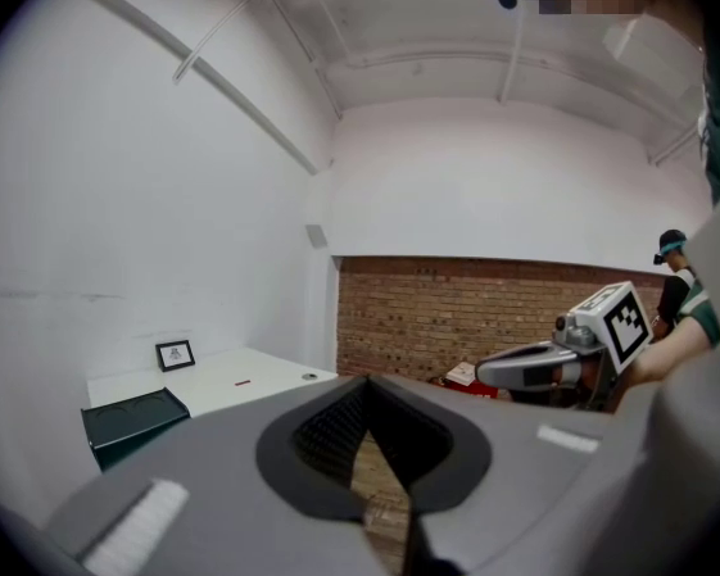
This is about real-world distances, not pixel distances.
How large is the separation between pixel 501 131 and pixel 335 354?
2.62 meters

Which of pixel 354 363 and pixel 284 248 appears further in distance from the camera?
pixel 354 363

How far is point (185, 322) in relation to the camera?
0.67 metres

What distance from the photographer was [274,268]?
1.22 m

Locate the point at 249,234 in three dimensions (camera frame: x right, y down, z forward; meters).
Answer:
(-0.637, -0.309, 1.003)

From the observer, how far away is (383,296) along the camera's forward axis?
5.508ft

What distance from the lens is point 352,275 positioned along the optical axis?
5.815ft

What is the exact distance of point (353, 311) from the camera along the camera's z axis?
5.761 feet

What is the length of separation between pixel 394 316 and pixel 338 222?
948 mm

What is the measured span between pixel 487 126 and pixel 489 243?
1154mm

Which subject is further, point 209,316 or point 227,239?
point 227,239

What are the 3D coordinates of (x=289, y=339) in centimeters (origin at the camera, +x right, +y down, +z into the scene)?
(-53.8, 39.4, 140.4)

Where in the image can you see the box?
(134, 420)

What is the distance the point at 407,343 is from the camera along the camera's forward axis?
1604mm

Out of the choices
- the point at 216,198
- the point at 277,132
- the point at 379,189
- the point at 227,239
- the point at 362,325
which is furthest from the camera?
the point at 362,325

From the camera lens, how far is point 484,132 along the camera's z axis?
4.134ft

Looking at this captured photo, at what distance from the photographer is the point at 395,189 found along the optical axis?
4.852 ft

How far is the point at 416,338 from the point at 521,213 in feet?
4.39
